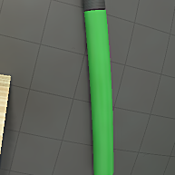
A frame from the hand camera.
| distance from camera to the marker at pixel (x=100, y=83) (meters) | 0.18 |
| d(the marker at pixel (x=100, y=83), the point at (x=154, y=123)) (meters) | 0.06 |
| the point at (x=3, y=63)–the point at (x=51, y=9) distance (meters) | 0.05 |
